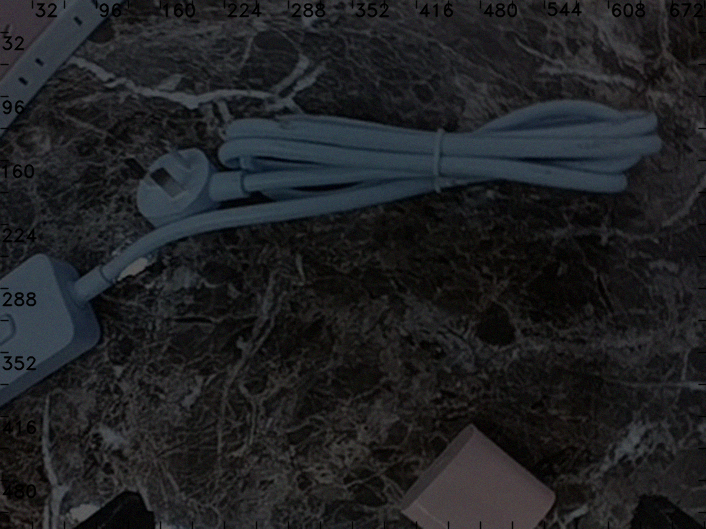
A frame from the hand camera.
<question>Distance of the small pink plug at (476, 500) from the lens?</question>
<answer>18.6 cm</answer>
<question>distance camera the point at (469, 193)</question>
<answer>23.2 cm</answer>
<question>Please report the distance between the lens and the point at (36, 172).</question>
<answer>25.5 cm</answer>
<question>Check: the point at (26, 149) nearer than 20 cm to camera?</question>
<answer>no</answer>
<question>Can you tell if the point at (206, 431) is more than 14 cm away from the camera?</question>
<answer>yes</answer>
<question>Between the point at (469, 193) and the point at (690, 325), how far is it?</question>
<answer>11.5 cm</answer>
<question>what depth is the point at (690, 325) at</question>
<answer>21.3 cm</answer>
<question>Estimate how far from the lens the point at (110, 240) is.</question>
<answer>24.4 cm</answer>
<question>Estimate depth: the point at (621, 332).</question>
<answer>21.6 cm</answer>
